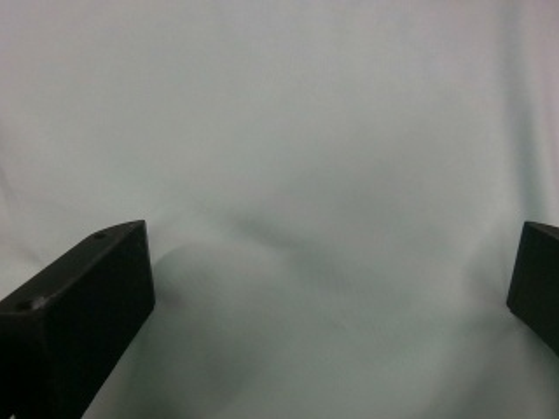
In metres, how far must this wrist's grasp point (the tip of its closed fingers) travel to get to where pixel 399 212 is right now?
0.021

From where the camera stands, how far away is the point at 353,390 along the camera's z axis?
0.089m

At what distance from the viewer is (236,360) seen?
92 mm

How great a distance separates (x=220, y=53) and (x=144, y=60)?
2.8cm

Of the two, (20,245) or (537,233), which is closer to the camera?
(537,233)

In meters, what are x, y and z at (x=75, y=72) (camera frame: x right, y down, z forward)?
(-0.073, -0.049, 0.139)

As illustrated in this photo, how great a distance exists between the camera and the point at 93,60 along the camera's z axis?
142 mm

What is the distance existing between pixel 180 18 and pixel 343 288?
4.83 inches

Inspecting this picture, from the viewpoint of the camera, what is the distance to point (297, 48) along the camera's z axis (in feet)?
0.460

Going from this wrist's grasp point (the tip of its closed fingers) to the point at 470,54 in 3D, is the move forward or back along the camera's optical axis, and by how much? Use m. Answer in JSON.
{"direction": "forward", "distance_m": 0.023}

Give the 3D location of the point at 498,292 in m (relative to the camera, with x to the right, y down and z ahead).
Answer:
(0.054, 0.021, 0.091)

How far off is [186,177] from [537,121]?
115 mm

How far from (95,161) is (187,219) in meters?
0.037

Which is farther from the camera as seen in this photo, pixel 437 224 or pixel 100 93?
pixel 100 93

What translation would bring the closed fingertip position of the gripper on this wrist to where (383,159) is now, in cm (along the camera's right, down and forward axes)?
(1.7, -2.3, 0.3)

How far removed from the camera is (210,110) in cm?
12.8

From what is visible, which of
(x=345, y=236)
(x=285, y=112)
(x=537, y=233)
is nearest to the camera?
(x=537, y=233)

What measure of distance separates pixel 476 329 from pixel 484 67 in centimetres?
9.7

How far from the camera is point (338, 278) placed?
10.0 centimetres

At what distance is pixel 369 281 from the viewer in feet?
0.324

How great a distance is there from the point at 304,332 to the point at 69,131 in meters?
0.099

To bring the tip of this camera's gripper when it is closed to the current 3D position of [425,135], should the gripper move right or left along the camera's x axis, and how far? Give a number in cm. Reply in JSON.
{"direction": "right", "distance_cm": 3.2}

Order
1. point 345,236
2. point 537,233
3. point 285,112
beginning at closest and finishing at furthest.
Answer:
1. point 537,233
2. point 345,236
3. point 285,112

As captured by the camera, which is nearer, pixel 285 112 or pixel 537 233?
pixel 537 233

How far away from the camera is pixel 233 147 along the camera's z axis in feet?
0.395

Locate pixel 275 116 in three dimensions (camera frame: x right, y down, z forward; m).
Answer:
(-0.001, -0.031, 0.125)

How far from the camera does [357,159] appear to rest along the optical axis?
0.116 m
